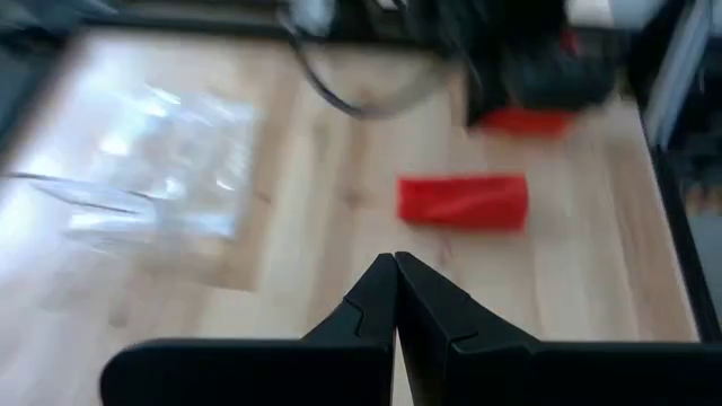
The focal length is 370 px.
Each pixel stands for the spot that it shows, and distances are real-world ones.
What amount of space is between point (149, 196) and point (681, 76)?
1.922 feet

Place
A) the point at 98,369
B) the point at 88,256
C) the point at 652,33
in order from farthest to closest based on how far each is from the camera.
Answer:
1. the point at 652,33
2. the point at 88,256
3. the point at 98,369

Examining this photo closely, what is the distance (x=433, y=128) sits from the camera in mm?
418

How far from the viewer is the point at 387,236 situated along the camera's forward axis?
36.1 cm

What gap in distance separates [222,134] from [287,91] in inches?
3.67

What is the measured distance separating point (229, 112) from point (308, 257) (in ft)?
0.688

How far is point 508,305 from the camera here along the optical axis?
0.328 metres

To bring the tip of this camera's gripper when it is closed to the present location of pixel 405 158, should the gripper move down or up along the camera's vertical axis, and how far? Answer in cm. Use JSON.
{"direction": "up", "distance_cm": 7.2}

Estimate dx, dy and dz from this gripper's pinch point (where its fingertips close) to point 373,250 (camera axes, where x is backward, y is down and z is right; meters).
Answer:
(-0.245, 0.024, 0.000)

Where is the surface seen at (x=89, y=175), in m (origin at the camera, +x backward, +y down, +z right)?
(-0.397, -0.034, -0.301)

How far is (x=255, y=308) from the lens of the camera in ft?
1.091

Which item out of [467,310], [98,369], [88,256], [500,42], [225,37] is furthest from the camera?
[225,37]

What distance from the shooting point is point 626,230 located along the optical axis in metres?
0.359

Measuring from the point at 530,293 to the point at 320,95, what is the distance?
0.316 meters

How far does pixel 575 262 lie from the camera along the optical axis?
1.132 feet

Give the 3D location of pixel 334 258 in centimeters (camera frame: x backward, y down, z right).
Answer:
(-35.2, 5.0, -2.8)

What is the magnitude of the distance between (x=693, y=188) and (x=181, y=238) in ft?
1.744

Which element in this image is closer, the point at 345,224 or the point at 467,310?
the point at 467,310

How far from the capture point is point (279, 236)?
363 mm

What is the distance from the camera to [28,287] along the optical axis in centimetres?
34.4

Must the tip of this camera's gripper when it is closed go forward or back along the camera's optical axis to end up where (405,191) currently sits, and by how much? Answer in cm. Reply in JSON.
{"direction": "forward", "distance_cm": 24.1}

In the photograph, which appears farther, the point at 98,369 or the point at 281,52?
the point at 281,52

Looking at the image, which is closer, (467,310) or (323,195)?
(467,310)

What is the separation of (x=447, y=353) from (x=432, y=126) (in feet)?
1.251

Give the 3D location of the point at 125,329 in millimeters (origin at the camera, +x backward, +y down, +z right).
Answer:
(-325, 111, -214)

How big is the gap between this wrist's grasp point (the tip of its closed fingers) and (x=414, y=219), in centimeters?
25.1

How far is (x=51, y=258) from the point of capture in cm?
35.6
